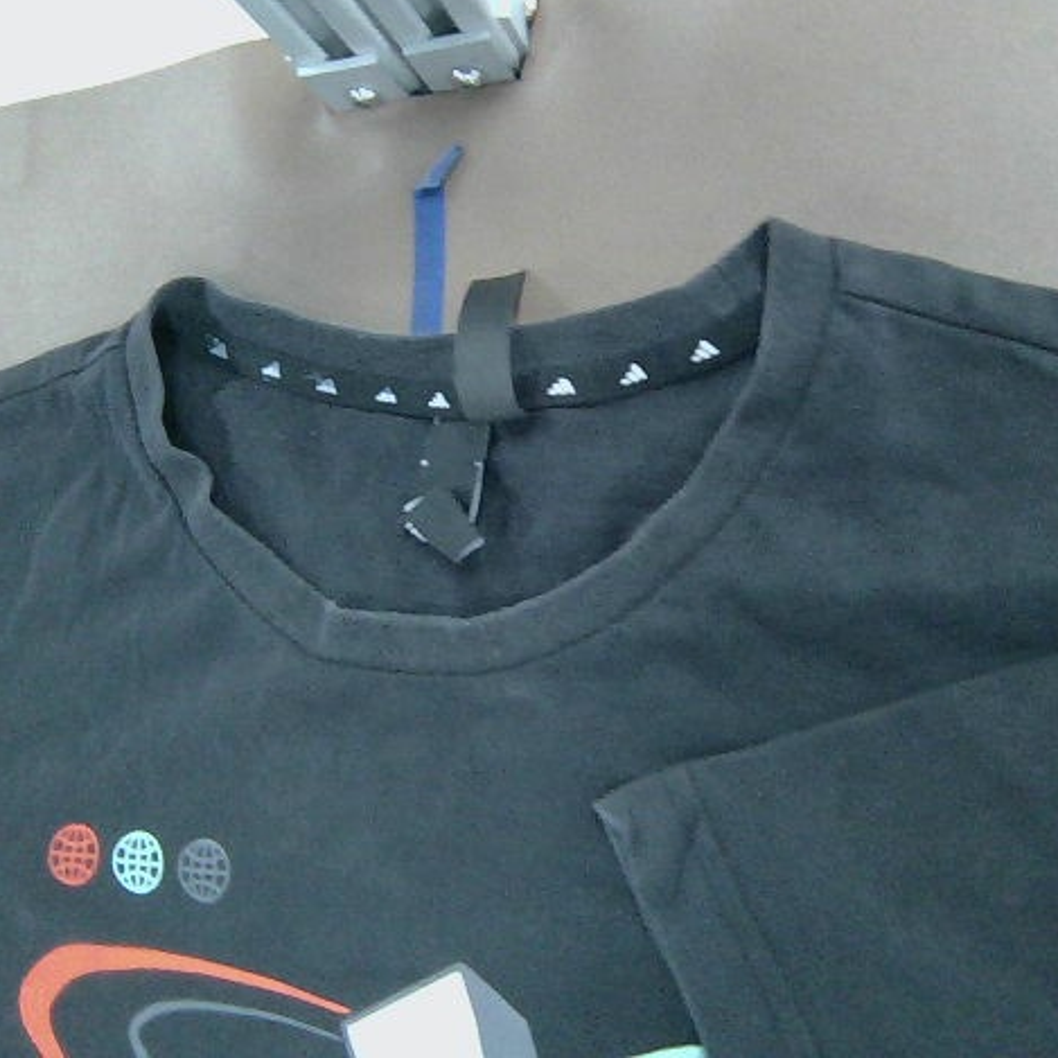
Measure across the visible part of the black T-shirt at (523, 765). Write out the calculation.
Real size ~ 17.5 cm
Endpoints: (523, 325), (523, 1014)
Size in pixels = 1014 - 325 = 689 px
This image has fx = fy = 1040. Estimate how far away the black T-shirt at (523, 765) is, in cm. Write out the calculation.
Depth = focal length * real size / size in pixels = 1040 * 17.5 / 689 = 26.4 cm
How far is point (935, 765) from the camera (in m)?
0.24
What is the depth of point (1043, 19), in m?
0.26
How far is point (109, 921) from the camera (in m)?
0.30
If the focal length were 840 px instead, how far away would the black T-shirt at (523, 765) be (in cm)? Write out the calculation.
Depth = focal length * real size / size in pixels = 840 * 17.5 / 689 = 21.3 cm
